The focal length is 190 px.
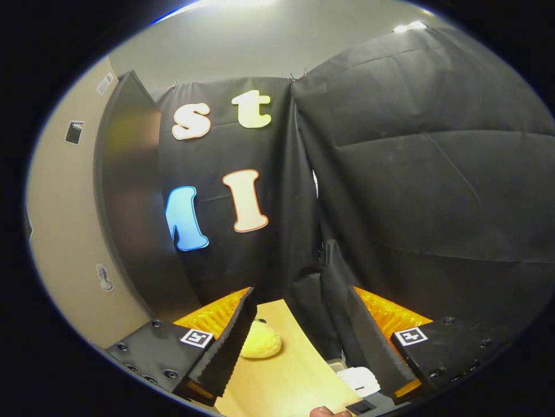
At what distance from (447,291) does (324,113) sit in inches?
34.23

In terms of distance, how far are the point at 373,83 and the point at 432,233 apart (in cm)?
57.7

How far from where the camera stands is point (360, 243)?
24.73 inches

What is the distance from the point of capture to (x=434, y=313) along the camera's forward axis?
1.064ft

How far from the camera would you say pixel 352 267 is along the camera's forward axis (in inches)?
28.43

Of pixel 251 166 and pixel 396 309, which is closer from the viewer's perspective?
pixel 396 309

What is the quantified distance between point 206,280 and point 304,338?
52.3 cm

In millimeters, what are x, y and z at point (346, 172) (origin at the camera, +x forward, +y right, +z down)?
(633, 248, -153)

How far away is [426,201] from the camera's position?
1.233ft

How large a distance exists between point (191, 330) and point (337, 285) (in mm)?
832

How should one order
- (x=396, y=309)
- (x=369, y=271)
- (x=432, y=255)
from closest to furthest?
(x=396, y=309) → (x=432, y=255) → (x=369, y=271)

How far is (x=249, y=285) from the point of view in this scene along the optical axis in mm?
835

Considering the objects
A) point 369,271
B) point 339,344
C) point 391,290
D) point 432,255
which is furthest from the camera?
point 339,344

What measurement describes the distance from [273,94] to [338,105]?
1.471ft

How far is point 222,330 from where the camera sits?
0.272 ft

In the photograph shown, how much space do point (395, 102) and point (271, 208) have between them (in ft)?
2.330

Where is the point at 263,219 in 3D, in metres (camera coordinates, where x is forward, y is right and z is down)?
(0.854, -0.064, 0.059)

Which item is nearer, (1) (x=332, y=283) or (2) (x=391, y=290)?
(2) (x=391, y=290)

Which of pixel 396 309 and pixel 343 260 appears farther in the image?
pixel 343 260

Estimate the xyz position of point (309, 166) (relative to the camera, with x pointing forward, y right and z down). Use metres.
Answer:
(0.838, 0.144, -0.224)

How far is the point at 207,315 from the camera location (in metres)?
0.098

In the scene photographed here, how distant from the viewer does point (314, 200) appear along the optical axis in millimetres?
832

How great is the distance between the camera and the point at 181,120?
0.704 meters
